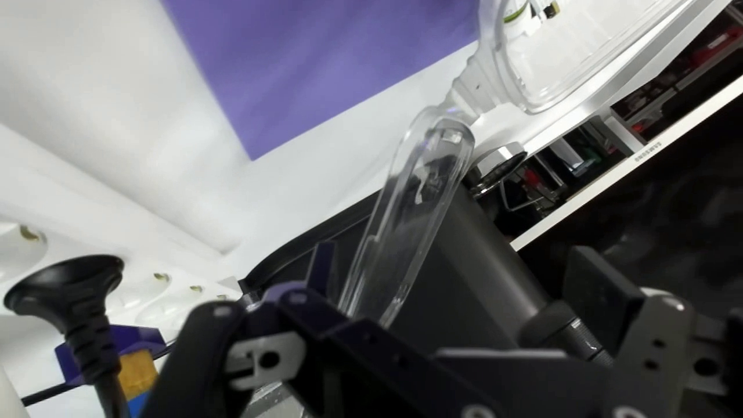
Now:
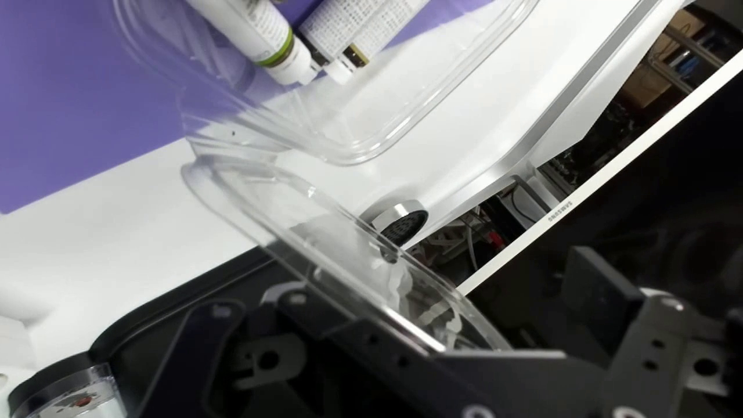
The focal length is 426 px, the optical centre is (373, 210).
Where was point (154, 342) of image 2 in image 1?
[299, 273]
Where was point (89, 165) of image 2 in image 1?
[314, 118]
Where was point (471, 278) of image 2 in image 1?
[550, 217]
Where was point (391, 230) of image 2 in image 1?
[494, 172]
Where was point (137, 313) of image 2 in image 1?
[286, 247]
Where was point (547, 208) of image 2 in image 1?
[627, 148]
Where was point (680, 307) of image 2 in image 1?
on the gripper
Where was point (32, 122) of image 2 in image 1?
[297, 82]
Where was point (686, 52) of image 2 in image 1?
out of view
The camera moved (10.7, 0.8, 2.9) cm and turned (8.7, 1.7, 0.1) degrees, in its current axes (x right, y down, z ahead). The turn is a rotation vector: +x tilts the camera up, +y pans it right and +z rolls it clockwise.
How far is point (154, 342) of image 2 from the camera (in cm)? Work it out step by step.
In image 1: (299, 273)
Lens distortion: small
Without the rotation = (299, 273) rotated by (-8.7, -1.7, -0.1) degrees = (283, 342)
Disparity in x = 283 − 154 = 129 px
Pixels from centre = 283 − 373 = -90 px
Depth = (focal length × move right − pixels from centre × move ahead) / disparity = (426 × 10.7 − (-90) × 2.9) / 129 = (4558.2 − (-261)) / 129 = 4819.2 / 129 = 37.4 cm
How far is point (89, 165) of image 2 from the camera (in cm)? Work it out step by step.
In image 1: (314, 118)
Lens distortion: small
Without the rotation = (314, 118) rotated by (-8.7, -1.7, -0.1) degrees = (302, 184)
Disparity in x = 302 − 89 = 213 px
Pixels from centre = 302 − 373 = -71 px
Depth = (focal length × move right − pixels from centre × move ahead) / disparity = (426 × 10.7 − (-71) × 2.9) / 213 = (4558.2 − (-205.9)) / 213 = 4764.1 / 213 = 22.4 cm
